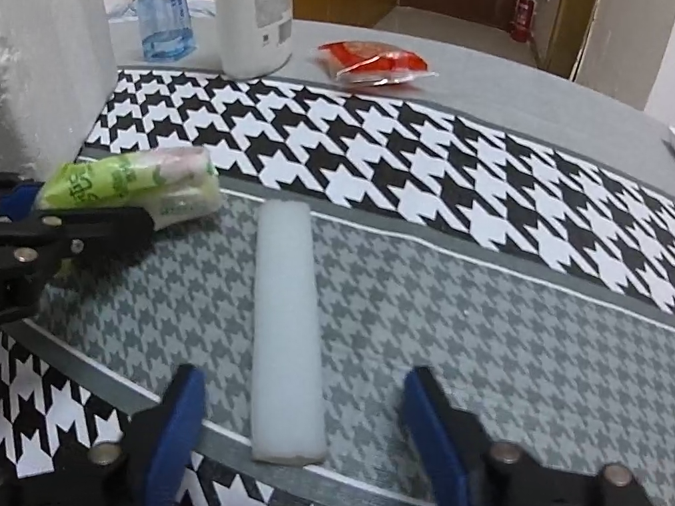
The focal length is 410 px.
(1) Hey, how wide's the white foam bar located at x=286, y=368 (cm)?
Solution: 2.2 centimetres, roughly.
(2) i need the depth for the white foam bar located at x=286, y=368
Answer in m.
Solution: Roughly 0.125 metres from the viewpoint.
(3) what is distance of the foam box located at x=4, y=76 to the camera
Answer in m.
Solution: Its depth is about 0.139 metres.
